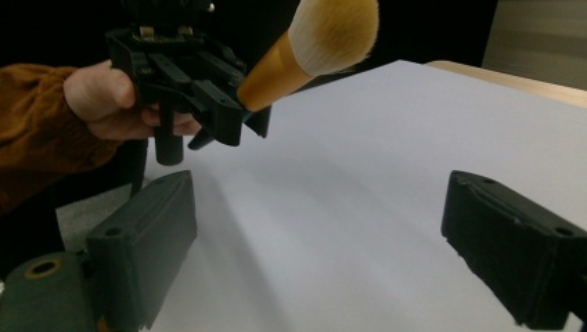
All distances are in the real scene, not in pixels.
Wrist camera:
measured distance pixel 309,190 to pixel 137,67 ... 186 millimetres.
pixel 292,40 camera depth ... 111 millimetres.
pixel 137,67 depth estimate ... 173 millimetres.
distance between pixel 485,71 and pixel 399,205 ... 426 millimetres.
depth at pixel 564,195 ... 243 millimetres.
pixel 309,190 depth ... 302 millimetres.
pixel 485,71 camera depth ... 538 millimetres.
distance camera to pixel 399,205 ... 264 millimetres.
